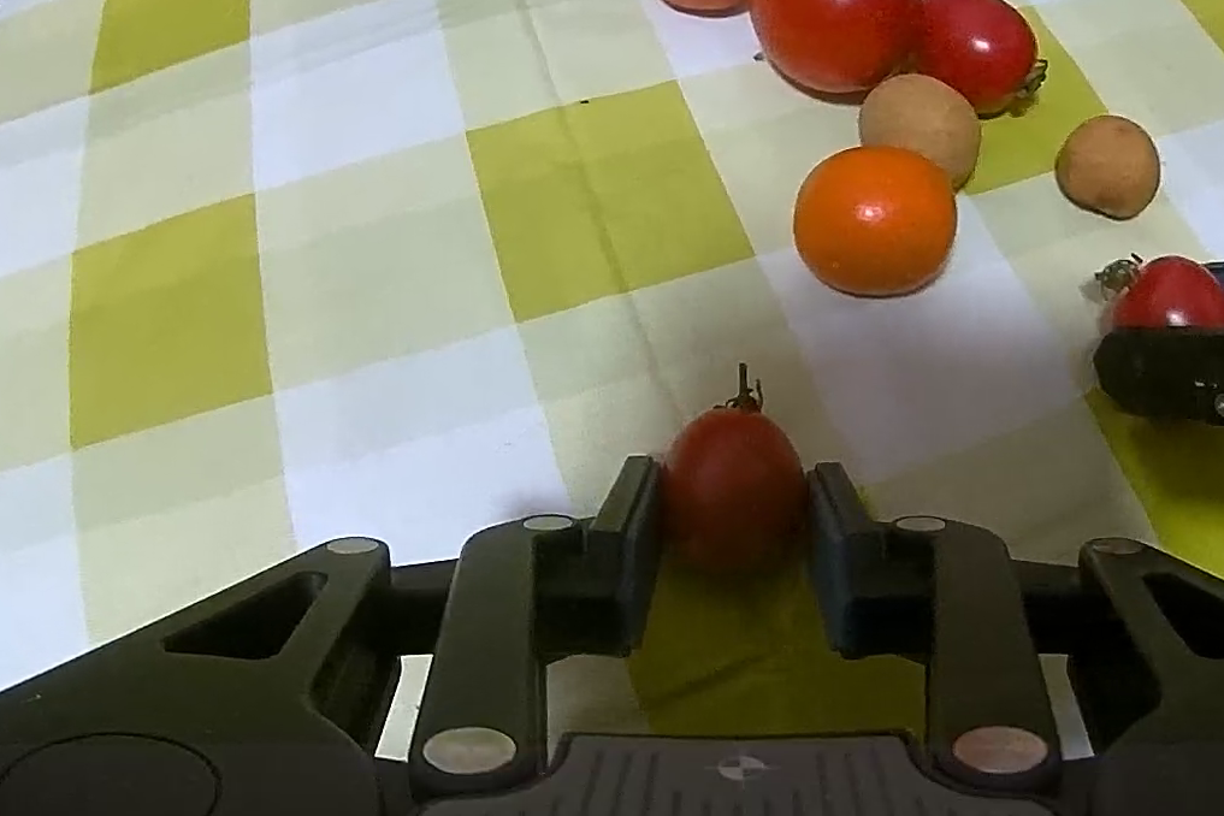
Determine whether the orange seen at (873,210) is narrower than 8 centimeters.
Yep
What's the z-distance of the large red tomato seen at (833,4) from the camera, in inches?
7.9 inches
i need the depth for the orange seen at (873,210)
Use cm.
17.9 centimeters
